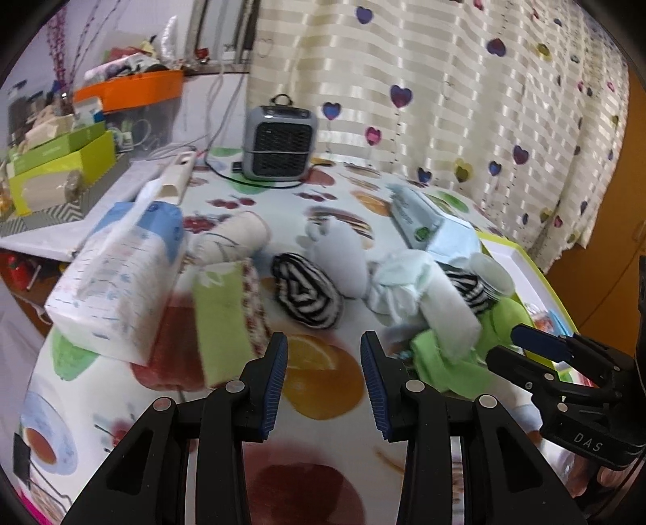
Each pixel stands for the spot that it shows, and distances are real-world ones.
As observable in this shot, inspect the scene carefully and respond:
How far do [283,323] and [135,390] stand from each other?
14.0 cm

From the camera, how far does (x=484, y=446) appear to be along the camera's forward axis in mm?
46

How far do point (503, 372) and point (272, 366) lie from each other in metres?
0.140

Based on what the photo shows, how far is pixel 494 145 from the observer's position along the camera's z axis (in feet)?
1.685

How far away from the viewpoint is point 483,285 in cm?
22.1

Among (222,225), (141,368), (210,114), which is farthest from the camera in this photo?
(210,114)

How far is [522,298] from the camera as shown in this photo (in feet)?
1.036

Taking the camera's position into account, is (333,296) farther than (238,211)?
No

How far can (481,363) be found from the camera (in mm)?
212

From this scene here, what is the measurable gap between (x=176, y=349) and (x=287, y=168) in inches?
13.01

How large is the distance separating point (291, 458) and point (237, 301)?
119mm

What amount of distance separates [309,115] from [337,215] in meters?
0.171

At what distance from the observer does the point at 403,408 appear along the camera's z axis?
2.78 inches

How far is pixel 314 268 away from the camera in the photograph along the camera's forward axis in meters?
0.211

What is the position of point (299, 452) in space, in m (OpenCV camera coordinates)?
(-0.015, 0.119, 0.135)

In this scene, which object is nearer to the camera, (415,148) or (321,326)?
(321,326)

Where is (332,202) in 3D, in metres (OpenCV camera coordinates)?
(0.016, -0.115, 0.389)

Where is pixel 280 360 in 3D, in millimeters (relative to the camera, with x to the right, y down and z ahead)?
(-18, 37, 102)

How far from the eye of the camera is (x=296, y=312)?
209 millimetres

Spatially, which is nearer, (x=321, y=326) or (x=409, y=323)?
(x=321, y=326)

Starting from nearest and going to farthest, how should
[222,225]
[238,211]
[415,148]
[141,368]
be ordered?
[141,368]
[222,225]
[238,211]
[415,148]

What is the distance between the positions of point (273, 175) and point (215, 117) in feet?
1.117

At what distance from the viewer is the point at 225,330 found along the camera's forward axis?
15.7cm
